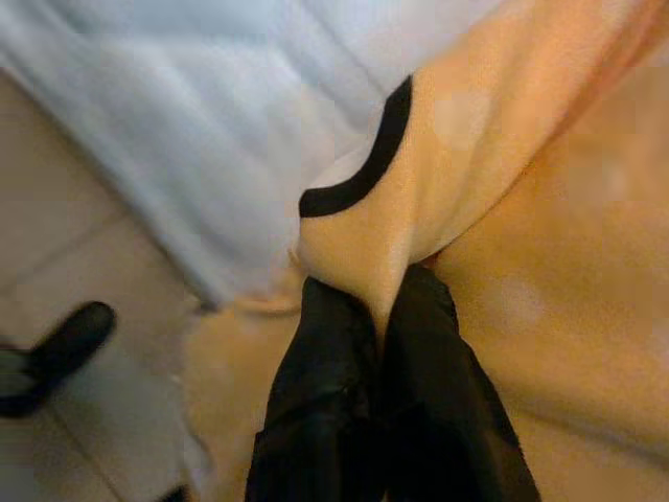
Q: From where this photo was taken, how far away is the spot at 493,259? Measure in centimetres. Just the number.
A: 8.6
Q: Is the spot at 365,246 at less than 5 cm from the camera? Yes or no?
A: no
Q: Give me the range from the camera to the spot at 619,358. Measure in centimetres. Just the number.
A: 7.2
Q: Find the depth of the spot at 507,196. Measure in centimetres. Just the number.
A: 8.8
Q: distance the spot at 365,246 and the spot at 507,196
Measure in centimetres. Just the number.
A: 3.8
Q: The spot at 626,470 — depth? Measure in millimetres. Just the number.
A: 71
